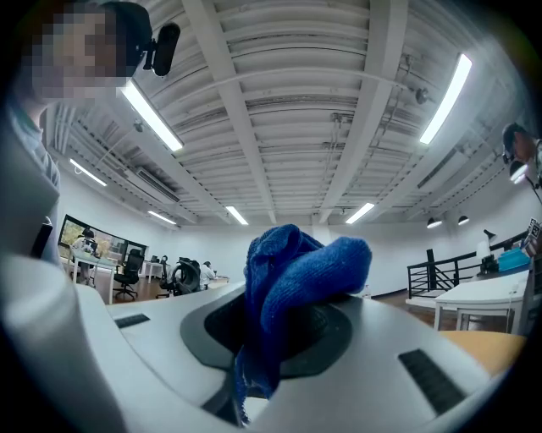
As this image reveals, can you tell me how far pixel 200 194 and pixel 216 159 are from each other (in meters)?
1.226

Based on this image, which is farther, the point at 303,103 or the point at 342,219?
the point at 342,219

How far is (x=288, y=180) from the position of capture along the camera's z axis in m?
2.640

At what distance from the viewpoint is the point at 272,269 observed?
8.2 cm

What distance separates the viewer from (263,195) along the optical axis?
2865 millimetres

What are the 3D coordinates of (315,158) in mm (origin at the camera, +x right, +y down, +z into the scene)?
(794, -987, 2055)

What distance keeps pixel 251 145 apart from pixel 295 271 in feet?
6.326

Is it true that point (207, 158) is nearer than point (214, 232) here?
Yes

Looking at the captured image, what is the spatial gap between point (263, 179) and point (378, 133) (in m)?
2.099

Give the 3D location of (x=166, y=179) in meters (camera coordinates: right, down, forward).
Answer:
(-2.642, -0.905, 2.685)

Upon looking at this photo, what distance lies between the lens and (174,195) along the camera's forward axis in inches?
123.64

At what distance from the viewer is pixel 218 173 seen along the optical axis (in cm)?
258.8

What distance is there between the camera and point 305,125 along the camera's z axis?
152.6 cm

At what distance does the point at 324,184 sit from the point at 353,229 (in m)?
2.003

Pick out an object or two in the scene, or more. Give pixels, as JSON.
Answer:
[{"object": "bunched blue cloth", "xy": [305, 266]}]

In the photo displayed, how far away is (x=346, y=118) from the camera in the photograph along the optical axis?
4.398 feet

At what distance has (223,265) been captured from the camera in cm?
391.4

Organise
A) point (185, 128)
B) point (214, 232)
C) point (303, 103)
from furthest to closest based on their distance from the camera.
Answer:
point (214, 232) → point (185, 128) → point (303, 103)
